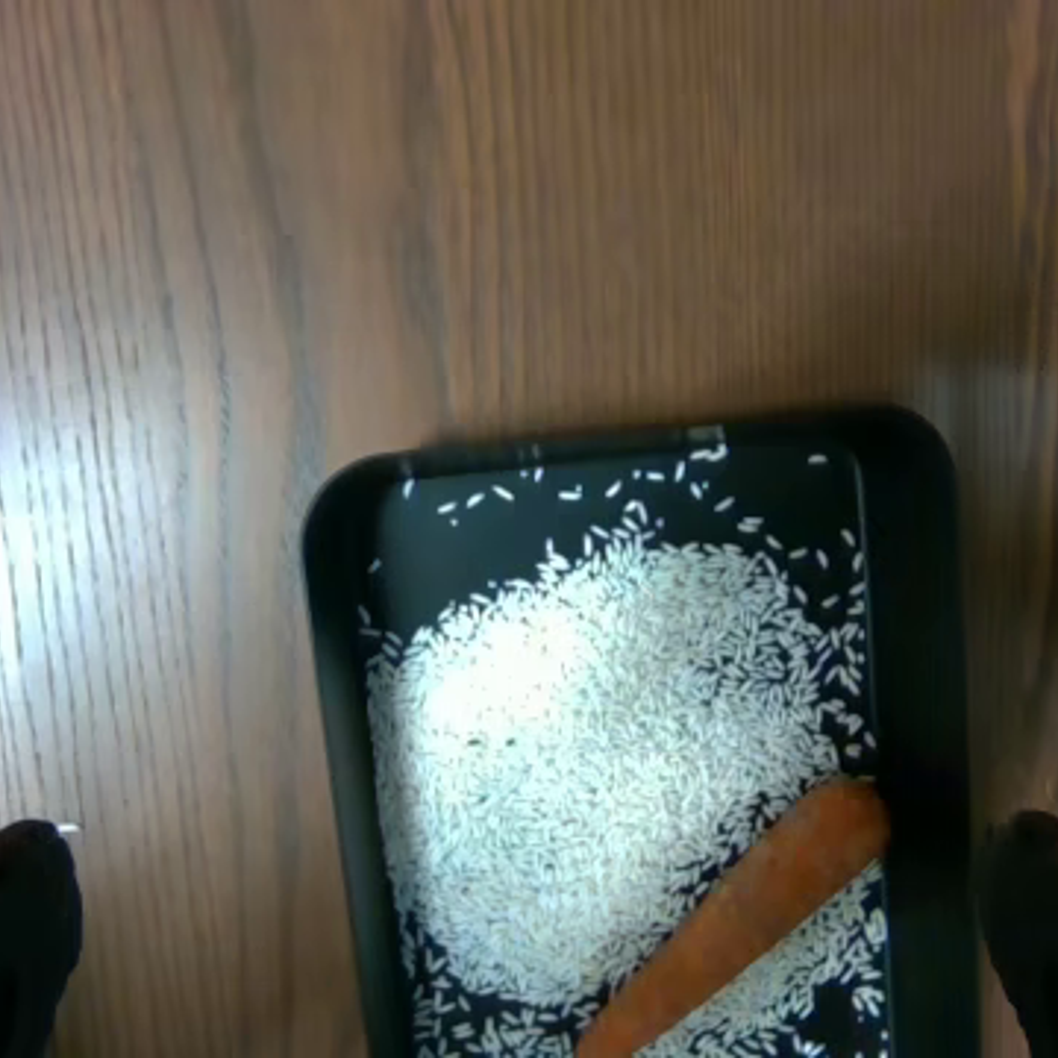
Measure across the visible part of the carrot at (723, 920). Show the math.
Physical size ≈ 2.4 cm
Edges: (705, 898), (756, 959)
Apparent size = √((756 − 705)² + (959 − 898)²) = 80 px
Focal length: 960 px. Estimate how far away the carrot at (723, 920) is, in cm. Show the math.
Distance = focal length × physical size / apparent size = 960 × 2.4 / 80 = 28.8 cm
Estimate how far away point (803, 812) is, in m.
0.31
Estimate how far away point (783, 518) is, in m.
0.31
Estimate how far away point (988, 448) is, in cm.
31.8
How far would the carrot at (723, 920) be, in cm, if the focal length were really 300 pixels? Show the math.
Distance = focal length × physical size / apparent size = 300 × 2.4 / 80 = 9.0 cm
